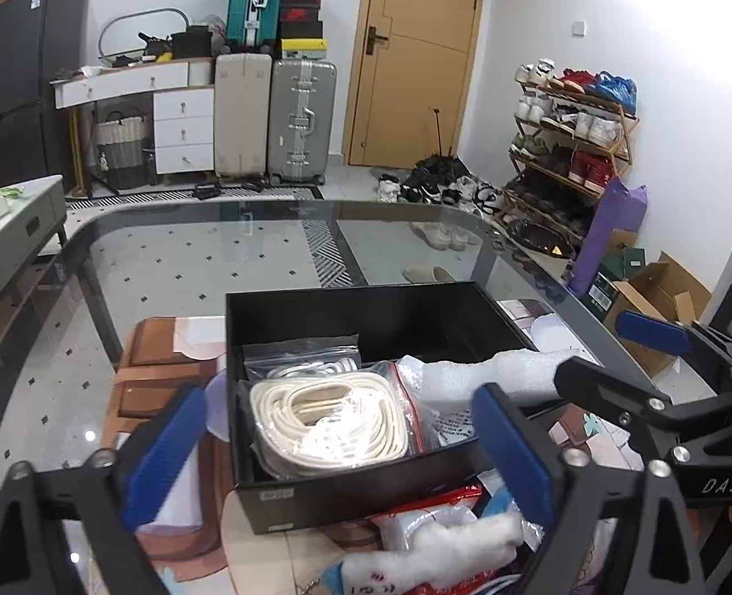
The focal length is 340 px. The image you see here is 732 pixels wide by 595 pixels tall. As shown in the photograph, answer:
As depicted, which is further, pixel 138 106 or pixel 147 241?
pixel 138 106

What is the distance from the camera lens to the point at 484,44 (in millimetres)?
1981

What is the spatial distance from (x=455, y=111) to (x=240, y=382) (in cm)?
274.9

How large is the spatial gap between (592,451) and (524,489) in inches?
8.71

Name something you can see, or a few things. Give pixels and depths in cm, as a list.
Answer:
- box (342,492): 12.5 cm

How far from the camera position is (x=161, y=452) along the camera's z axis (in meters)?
0.066

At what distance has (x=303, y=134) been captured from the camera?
1.693 m

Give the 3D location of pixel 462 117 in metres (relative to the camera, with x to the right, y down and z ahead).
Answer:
(0.796, -1.425, 2.379)

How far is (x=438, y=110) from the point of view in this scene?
7.338 ft

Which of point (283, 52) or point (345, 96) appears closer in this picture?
point (283, 52)

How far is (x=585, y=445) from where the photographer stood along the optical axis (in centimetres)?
21.8

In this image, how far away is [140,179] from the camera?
1.606 m

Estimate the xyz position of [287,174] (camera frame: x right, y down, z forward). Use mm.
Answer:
(-440, -698, 1809)

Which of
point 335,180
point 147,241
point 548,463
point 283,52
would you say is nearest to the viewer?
point 548,463

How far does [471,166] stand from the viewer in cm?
246.9

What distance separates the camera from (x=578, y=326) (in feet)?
1.195

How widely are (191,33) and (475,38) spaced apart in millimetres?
2005

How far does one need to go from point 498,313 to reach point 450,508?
5.12 inches
